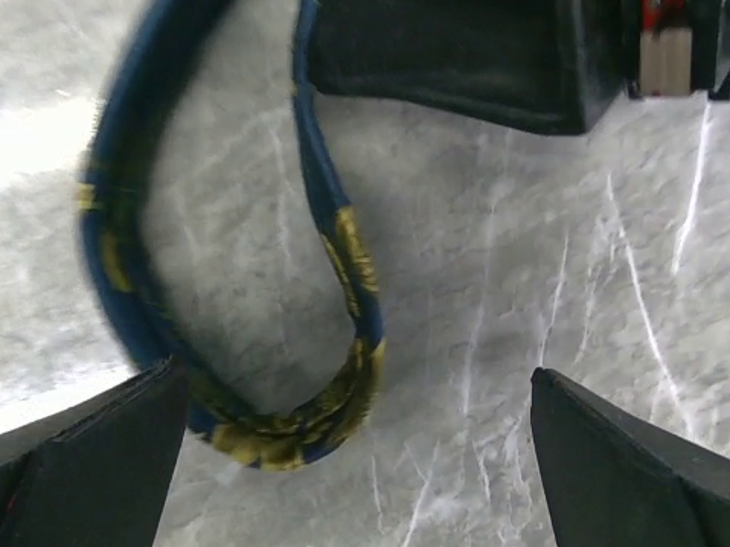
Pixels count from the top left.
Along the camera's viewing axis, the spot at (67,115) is 0.18 metres out.
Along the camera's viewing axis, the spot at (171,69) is 0.18 metres out.
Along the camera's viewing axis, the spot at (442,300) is 0.21 metres out.
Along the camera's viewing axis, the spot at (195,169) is 0.18 metres out.
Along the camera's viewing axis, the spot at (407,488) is 0.22 metres out.
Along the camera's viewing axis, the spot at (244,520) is 0.20 metres out.
